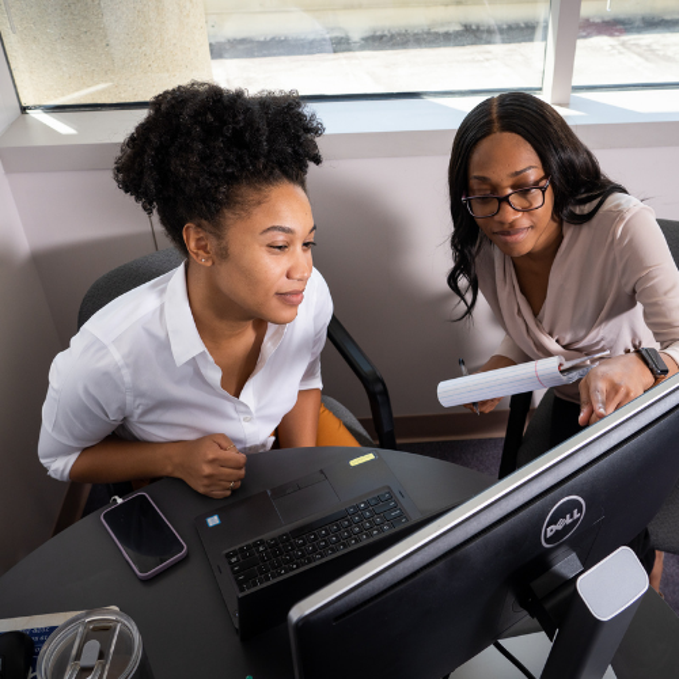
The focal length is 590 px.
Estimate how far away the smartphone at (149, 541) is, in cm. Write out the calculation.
Edge pixels: (121, 501), (166, 568)
True size parallel to the image plane: about 14.1 cm
Size in pixels = sqrt((166 - 121)^2 + (568 - 501)^2) = 81 px
Distance = focal length * true size / size in pixels = 590 * 14.1 / 81 = 102.7 cm
